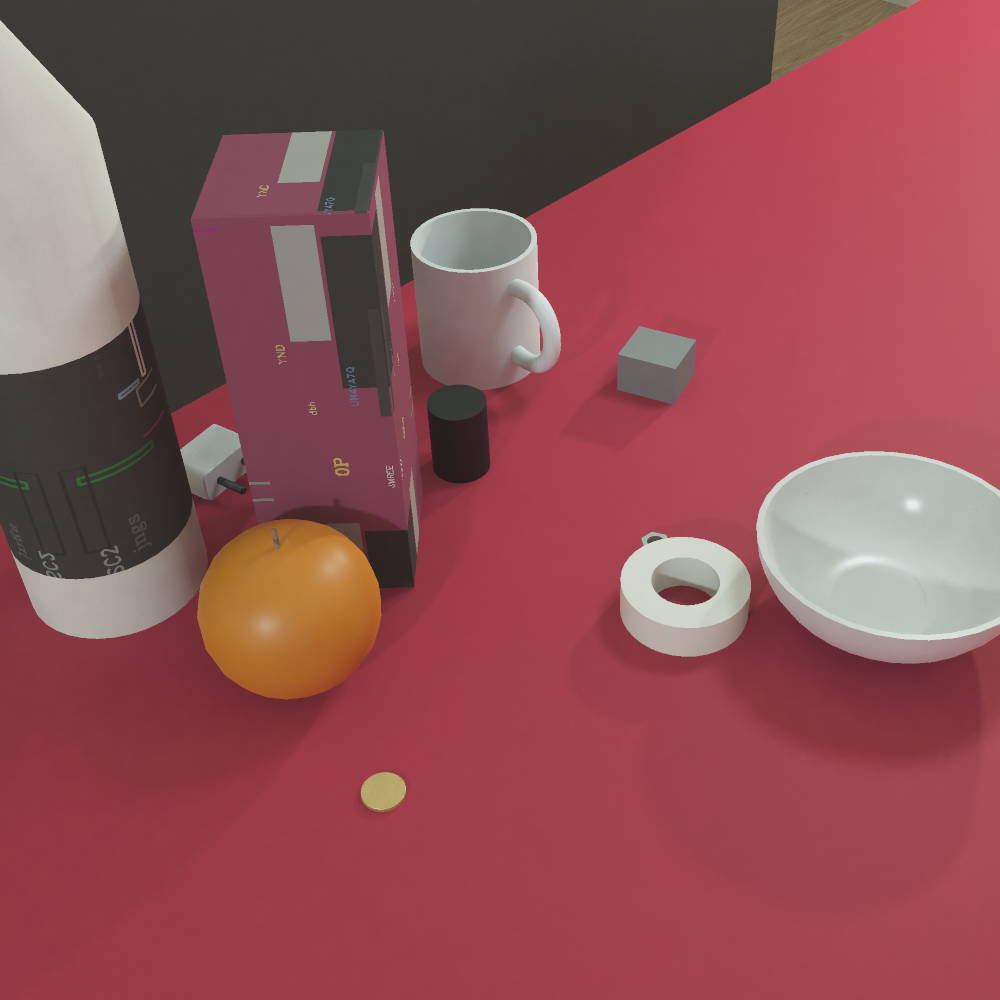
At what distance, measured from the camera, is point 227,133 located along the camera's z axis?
1092 mm

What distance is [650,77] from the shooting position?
1.47 meters

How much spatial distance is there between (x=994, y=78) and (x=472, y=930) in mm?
852

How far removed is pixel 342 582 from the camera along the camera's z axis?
560mm

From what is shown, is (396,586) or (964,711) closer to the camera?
(964,711)

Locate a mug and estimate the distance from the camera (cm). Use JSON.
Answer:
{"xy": [481, 305], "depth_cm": 73.0}

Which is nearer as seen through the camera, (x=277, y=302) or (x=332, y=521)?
(x=277, y=302)

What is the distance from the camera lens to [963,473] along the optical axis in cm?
62.6

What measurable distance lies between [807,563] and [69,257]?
36.1 centimetres

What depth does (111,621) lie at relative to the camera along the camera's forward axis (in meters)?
0.62

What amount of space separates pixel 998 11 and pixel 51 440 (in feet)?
3.16

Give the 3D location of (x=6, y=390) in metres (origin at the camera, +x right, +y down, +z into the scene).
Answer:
(-0.200, -0.044, 0.533)

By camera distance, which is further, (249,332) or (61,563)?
(61,563)

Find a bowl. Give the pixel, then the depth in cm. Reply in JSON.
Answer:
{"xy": [886, 555], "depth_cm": 64.2}

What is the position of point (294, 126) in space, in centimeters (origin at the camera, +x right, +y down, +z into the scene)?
(-17.8, -32.4, 113.9)

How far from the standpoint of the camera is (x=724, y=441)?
0.72 metres

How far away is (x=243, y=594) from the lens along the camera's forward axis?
55.1cm

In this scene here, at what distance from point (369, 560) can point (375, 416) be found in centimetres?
8.8

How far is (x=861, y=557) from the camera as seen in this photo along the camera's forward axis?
642mm
